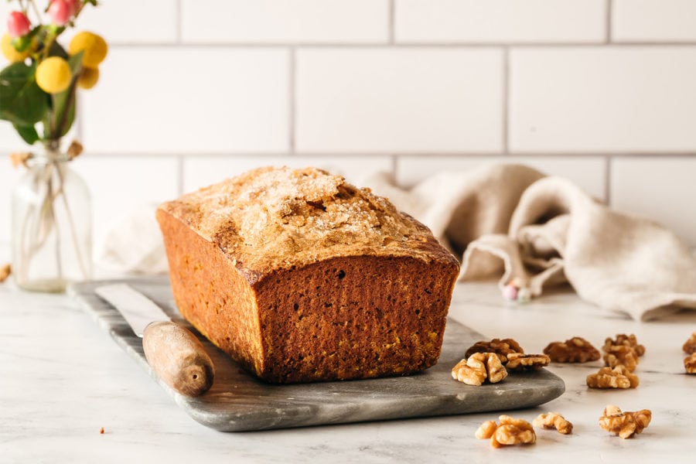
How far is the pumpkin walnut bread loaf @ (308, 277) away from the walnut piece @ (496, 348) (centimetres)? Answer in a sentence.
The straight-line distance between the pumpkin walnut bread loaf @ (308, 277) and the walnut piece @ (496, 348) is 12 cm.
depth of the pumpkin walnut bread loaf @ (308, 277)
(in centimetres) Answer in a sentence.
In this image, the depth of the pumpkin walnut bread loaf @ (308, 277) is roughly 71 cm.
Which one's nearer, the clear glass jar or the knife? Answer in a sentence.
Measured from the camera, the closer of the clear glass jar and the knife is the knife.
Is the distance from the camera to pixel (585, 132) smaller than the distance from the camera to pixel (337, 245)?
no
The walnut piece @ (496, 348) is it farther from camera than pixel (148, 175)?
no
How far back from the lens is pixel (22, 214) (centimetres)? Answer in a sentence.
The camera sees pixel (22, 214) at a depth of 97 cm.
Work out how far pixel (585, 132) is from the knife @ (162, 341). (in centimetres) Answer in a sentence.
The vector from pixel (585, 132) to the knife @ (162, 341) has a length of 58 cm.
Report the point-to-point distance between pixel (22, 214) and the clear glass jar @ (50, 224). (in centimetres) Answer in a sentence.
The segment joining pixel (22, 214) and the clear glass jar @ (50, 224) has a length of 2 cm.
